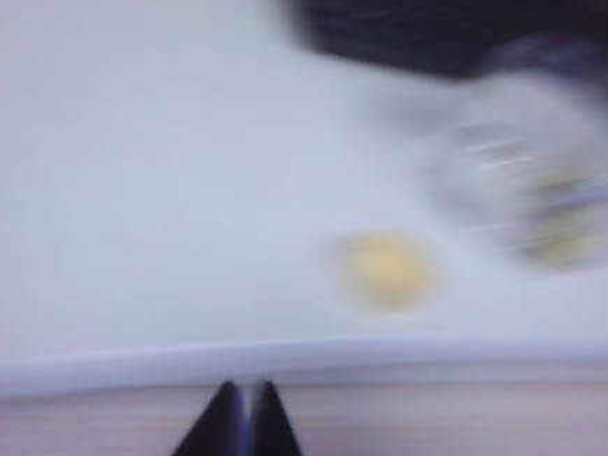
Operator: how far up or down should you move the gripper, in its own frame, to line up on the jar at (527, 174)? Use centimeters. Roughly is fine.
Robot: Move the gripper 11 cm down.
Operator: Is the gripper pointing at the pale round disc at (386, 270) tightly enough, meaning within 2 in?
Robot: no
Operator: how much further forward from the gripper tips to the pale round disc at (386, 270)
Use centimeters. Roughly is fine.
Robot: About 14 cm, forward only.
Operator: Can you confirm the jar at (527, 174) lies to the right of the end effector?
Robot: yes
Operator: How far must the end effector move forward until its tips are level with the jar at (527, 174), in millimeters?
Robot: Approximately 242 mm.
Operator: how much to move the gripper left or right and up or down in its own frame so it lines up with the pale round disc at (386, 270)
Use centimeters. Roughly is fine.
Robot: You'd move 4 cm right and 9 cm down.
